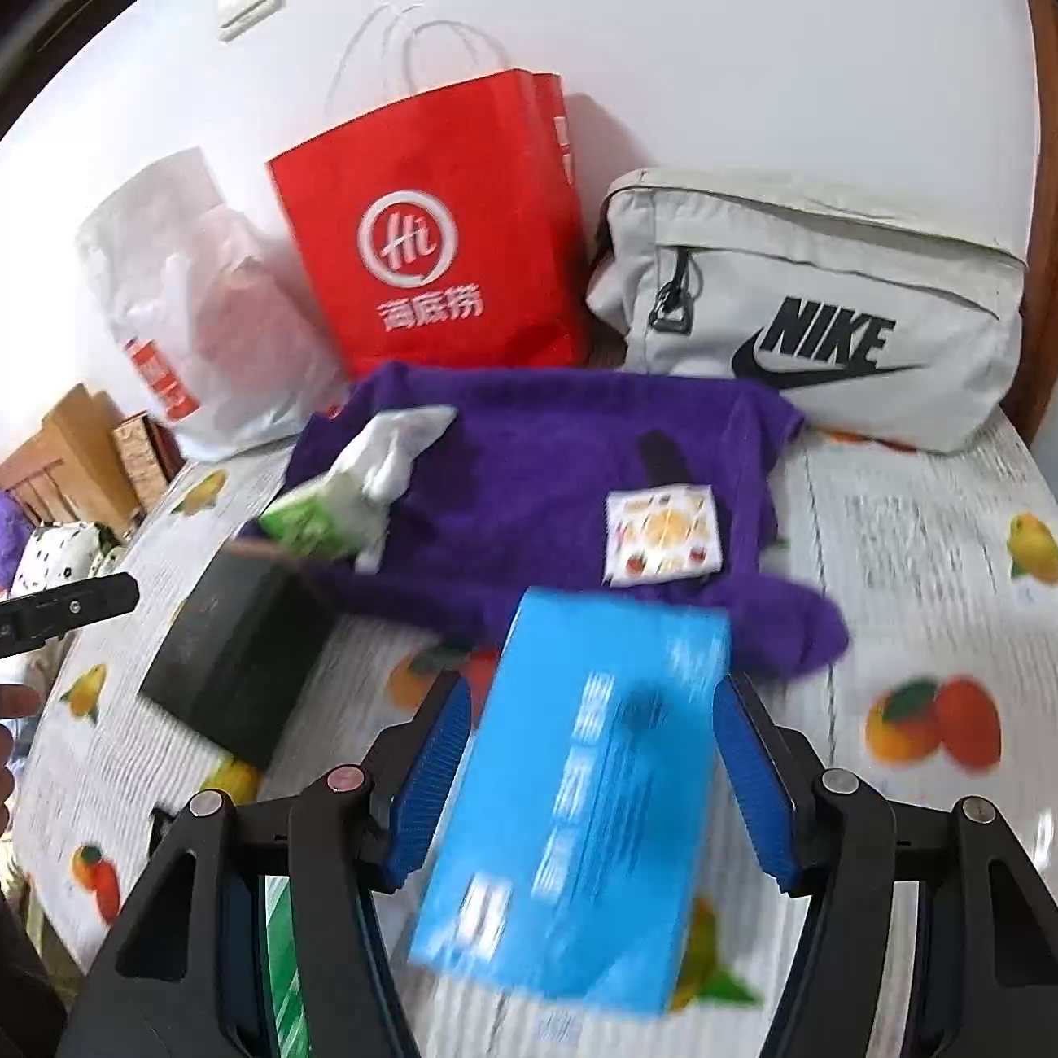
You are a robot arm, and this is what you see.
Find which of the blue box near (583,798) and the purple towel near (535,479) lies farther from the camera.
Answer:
The purple towel
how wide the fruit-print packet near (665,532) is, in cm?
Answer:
Around 6.2 cm
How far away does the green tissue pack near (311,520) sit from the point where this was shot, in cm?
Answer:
Around 26.5 cm
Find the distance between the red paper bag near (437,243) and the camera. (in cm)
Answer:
Around 32.0 cm
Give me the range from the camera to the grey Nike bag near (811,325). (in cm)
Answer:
Around 28.8 cm
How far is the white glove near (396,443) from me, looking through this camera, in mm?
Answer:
Around 303 mm
